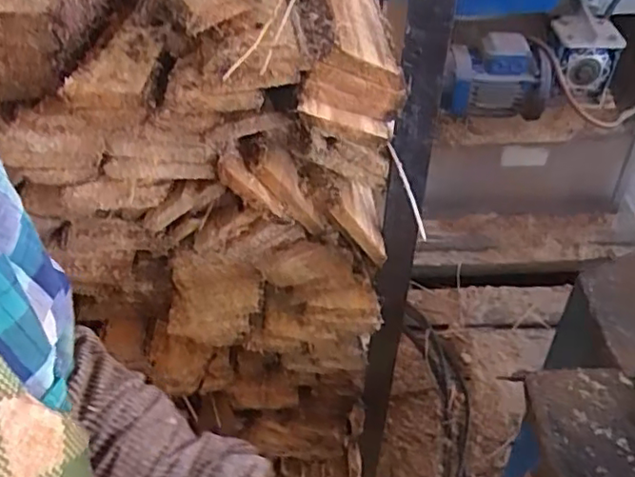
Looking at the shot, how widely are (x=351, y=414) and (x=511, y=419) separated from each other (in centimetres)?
69.9

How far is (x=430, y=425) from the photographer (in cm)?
143.1

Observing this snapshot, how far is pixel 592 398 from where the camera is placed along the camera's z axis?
1.717 ft

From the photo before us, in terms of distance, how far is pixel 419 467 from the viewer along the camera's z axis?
4.433ft

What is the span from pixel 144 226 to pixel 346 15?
26.8 cm

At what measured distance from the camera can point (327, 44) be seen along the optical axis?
18.84 inches

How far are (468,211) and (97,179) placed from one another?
4.535 feet

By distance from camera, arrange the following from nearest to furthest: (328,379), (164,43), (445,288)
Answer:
(164,43) < (328,379) < (445,288)

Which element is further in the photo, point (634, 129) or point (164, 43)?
point (634, 129)

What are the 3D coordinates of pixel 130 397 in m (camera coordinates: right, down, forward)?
(-0.122, 0.104, 0.406)

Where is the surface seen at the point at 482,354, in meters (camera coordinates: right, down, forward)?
(0.409, 0.289, 1.556)

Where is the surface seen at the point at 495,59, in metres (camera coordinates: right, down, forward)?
(0.359, -0.361, 1.255)

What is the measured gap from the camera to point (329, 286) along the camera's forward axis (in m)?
0.674

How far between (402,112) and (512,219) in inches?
51.59

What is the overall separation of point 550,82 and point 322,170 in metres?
0.848

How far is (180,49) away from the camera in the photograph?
1.758ft

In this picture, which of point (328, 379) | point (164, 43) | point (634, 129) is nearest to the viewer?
point (164, 43)

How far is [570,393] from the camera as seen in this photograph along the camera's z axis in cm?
52.6

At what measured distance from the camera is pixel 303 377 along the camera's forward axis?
82.3 centimetres

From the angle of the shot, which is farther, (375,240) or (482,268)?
(482,268)

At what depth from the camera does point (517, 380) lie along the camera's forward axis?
1.512 meters

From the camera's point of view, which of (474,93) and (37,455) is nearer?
(37,455)

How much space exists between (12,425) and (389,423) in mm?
1302
